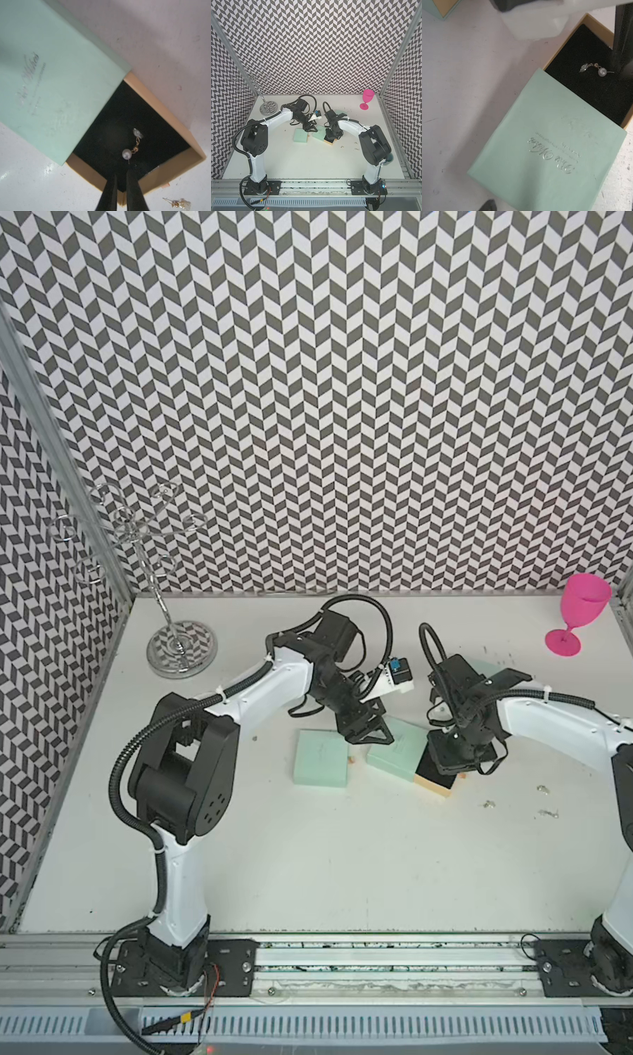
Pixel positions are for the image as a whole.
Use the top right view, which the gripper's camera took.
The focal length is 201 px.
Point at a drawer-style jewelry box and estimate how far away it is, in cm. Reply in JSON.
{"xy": [550, 162], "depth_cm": 15.0}
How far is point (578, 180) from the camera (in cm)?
15.1
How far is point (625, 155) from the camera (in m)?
0.197
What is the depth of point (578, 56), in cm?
20.0
